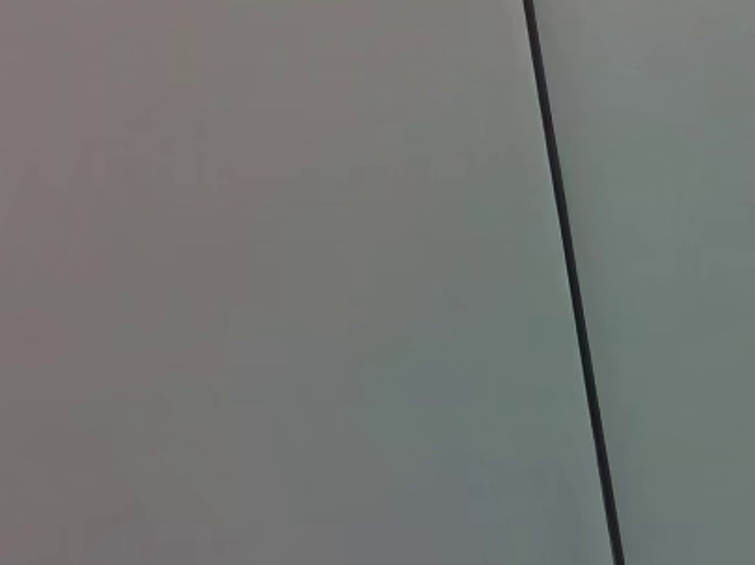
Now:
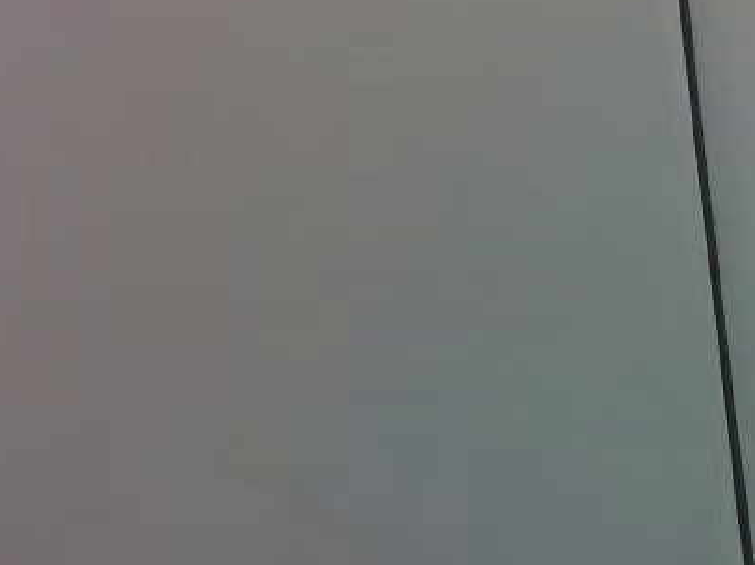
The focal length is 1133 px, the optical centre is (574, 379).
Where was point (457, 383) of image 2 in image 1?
[284, 380]
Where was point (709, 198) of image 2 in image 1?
[553, 163]
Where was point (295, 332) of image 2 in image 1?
[94, 336]
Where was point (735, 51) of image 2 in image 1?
[572, 2]
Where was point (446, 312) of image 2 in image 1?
[267, 302]
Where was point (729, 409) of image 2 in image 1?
[586, 388]
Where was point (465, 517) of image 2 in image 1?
[300, 527]
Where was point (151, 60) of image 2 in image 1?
out of view
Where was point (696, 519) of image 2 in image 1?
[555, 508]
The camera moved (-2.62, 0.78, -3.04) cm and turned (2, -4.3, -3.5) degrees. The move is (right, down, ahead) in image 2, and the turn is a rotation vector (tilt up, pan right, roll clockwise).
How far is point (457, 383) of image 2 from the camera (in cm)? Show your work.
In image 1: (284, 380)
Lens distortion: small
With the camera's turn undone = (284, 380) rotated by (-2, 4.3, 3.5) degrees = (372, 404)
Parallax in x = 372 − 457 = -85 px
Pixels from centre = 372 − 574 = -202 px
Depth = (focal length × move right − pixels from centre × move ahead) ÷ parallax = (1133 × (-2.62) − (-202) × (-3.04)) ÷ (-85) = (-2968.46 − 614.08) ÷ (-85) = -3582.54 ÷ (-85) = 42.1 cm
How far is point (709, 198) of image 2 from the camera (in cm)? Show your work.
In image 1: (553, 163)
Lens distortion: small
With the camera's turn undone = (553, 163) rotated by (-2, 4.3, 3.5) degrees = (650, 205)
Parallax in x = 650 − 709 = -59 px
Pixels from centre = 650 − 574 = 76 px
Depth = (focal length × move right − pixels from centre × move ahead) ÷ parallax = (1133 × (-2.62) − 76 × (-3.04)) ÷ (-59) = (-2968.46 − (-231.04)) ÷ (-59) = -2737.42 ÷ (-59) = 46.4 cm
